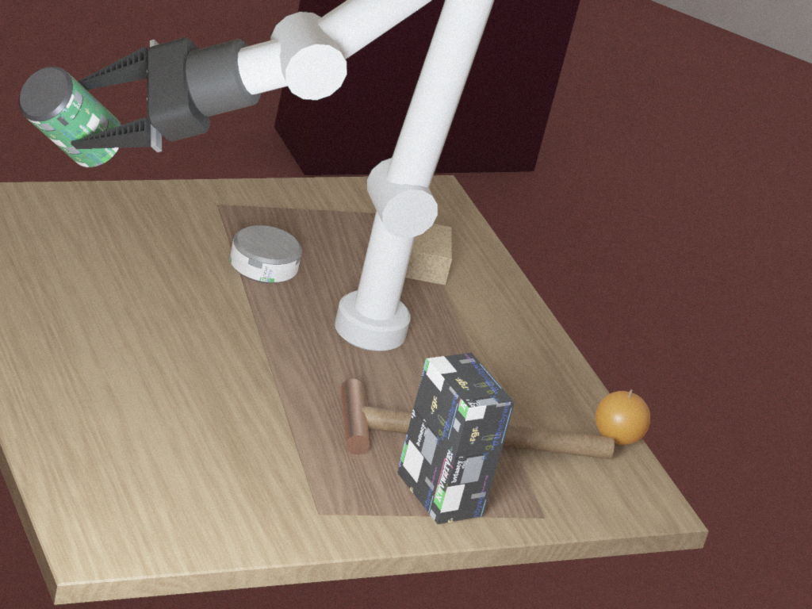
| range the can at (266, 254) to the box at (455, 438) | 0.49 m |
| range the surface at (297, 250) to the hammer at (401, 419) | 0.33 m |
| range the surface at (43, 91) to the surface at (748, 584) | 1.69 m |
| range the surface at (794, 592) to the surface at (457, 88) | 1.44 m |
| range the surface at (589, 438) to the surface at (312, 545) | 0.40 m |
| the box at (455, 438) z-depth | 2.69 m |
